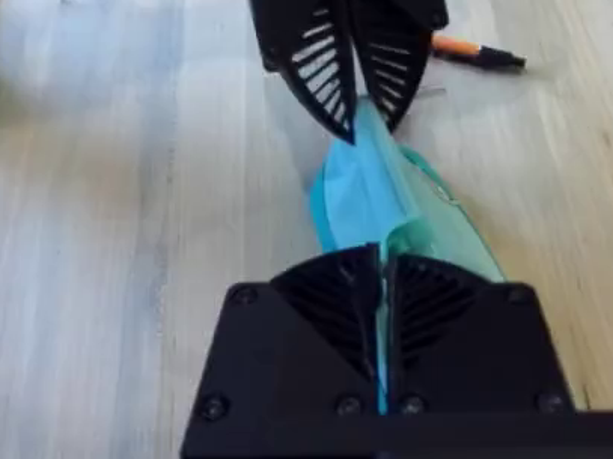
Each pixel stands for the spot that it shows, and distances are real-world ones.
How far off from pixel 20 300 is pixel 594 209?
34.2 cm

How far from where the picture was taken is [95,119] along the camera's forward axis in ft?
1.26

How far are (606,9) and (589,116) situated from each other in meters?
0.10

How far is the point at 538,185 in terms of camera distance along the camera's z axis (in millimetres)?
332

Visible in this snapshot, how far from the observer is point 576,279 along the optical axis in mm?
306

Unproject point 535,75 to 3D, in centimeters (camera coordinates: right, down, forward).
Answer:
(15.9, -10.7, 36.4)

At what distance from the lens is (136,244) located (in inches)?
13.53

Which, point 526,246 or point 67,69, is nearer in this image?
point 526,246

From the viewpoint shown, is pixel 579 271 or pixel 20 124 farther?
pixel 20 124

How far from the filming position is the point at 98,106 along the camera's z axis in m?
0.39

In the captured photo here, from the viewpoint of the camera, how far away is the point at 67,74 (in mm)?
400

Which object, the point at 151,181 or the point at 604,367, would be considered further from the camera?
the point at 151,181

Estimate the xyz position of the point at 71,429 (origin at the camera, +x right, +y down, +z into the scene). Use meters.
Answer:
(-0.119, 0.103, 0.306)

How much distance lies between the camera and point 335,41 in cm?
25.3

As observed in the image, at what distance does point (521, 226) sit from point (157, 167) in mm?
231

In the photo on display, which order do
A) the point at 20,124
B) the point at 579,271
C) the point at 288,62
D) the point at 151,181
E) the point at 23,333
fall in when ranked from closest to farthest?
1. the point at 288,62
2. the point at 579,271
3. the point at 23,333
4. the point at 151,181
5. the point at 20,124

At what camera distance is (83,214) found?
0.35 meters

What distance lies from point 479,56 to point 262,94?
151 millimetres

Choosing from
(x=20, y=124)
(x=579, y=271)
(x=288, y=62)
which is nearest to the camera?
(x=288, y=62)

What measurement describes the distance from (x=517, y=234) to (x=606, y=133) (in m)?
0.10

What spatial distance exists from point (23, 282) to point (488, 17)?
0.35 m

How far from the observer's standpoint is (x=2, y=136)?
38.4 centimetres

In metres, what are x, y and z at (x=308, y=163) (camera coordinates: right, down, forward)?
(0.002, -0.043, 0.354)
